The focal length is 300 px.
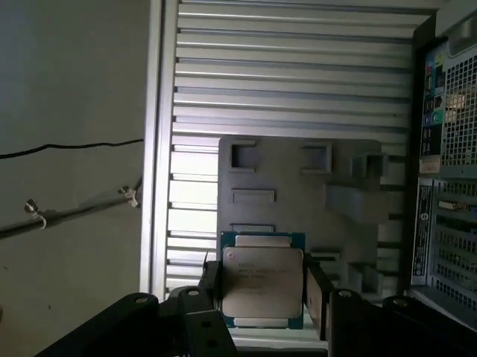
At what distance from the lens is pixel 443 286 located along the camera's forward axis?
1.153 ft

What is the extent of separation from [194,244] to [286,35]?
31.2 cm

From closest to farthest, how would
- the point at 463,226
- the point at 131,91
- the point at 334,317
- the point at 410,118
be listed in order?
the point at 334,317, the point at 463,226, the point at 410,118, the point at 131,91

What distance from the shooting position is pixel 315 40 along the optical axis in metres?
0.40

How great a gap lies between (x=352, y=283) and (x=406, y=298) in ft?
0.98

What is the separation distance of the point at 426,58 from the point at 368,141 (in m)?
0.12

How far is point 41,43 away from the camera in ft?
4.06

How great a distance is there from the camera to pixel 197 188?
405mm

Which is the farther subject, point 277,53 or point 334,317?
point 277,53

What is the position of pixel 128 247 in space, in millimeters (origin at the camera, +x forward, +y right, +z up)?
(1253, -472, -279)

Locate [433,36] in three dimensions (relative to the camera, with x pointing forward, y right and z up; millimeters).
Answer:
(339, 226, 169)

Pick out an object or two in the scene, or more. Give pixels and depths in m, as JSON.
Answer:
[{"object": "cpu", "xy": [262, 279], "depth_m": 0.156}, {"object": "grey fixture plate", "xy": [298, 186], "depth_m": 0.396}]

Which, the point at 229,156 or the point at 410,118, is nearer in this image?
the point at 229,156

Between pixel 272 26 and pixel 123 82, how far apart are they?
1.02 m

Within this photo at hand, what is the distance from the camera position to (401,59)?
39.3cm

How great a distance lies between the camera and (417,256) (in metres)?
0.38

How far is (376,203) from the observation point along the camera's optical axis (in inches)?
10.08

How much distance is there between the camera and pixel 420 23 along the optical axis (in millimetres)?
390
